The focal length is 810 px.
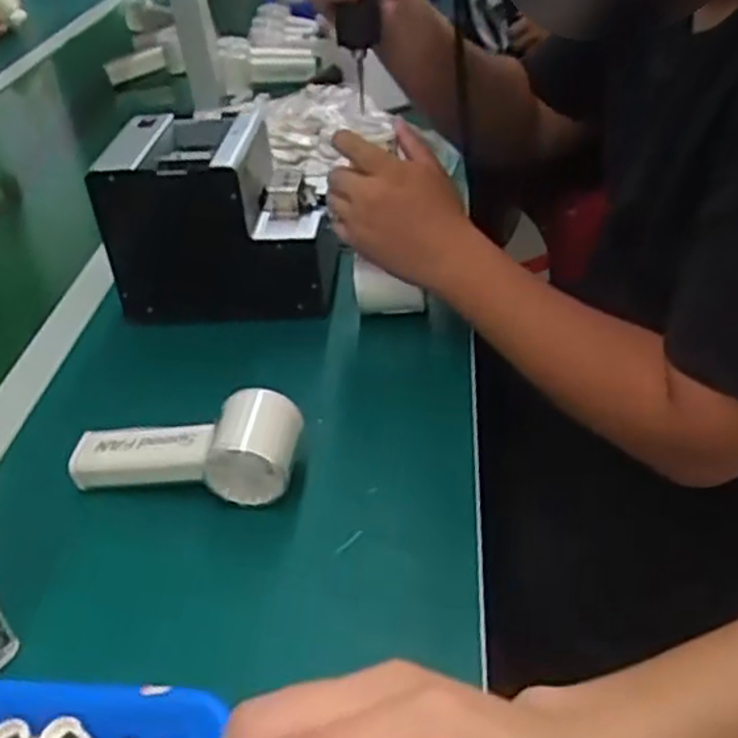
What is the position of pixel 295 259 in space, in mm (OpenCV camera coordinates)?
(-62, -92, 683)

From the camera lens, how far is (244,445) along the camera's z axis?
19.95 inches

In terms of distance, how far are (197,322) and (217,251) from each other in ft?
0.251

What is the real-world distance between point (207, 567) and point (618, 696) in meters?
0.315

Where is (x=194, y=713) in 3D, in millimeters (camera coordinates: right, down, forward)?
(-86, 169, 403)

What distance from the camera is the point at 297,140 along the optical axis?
3.153 feet

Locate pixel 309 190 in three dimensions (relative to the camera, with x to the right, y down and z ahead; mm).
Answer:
(-53, -159, 720)

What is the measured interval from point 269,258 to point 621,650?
0.428 metres

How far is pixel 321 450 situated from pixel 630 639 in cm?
30.1

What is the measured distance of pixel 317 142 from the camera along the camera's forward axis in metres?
0.956

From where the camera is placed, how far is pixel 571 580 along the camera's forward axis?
0.664 m

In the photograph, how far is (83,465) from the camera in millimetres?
547

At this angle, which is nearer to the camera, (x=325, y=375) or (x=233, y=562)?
(x=233, y=562)

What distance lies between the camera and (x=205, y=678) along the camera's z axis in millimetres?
554

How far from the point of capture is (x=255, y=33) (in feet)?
4.103

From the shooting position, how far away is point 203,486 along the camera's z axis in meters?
0.536

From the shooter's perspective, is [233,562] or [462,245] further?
[462,245]

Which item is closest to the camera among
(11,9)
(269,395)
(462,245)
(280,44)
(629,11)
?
(269,395)

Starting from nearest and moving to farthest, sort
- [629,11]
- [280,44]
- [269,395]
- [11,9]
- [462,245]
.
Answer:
[269,395], [462,245], [629,11], [280,44], [11,9]

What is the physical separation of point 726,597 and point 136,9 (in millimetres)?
1429

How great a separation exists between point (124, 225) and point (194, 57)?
546 mm

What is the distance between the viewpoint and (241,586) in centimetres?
54.4
